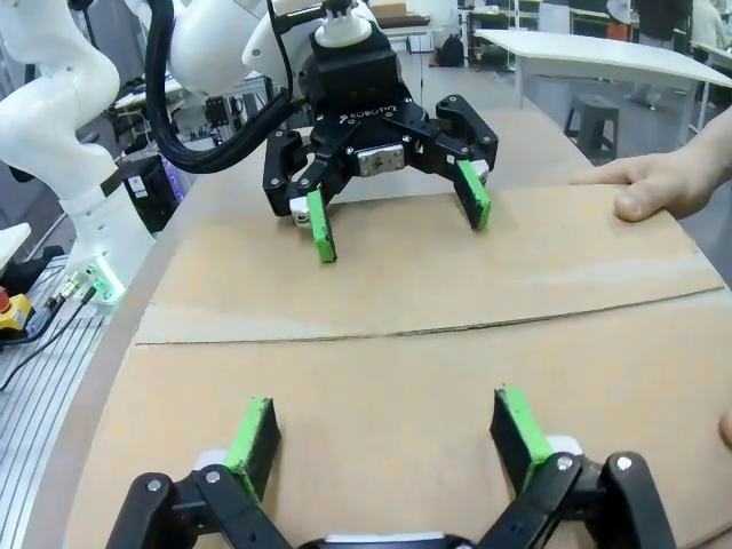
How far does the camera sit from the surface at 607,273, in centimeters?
18 centimeters.
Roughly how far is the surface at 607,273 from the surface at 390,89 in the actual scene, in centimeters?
17 centimeters.
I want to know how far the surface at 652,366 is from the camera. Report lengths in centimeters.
14 centimeters.
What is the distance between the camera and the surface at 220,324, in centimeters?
20 centimeters.
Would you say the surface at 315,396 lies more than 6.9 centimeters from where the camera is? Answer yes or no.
Yes.
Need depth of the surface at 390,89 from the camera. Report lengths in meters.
0.24 meters.
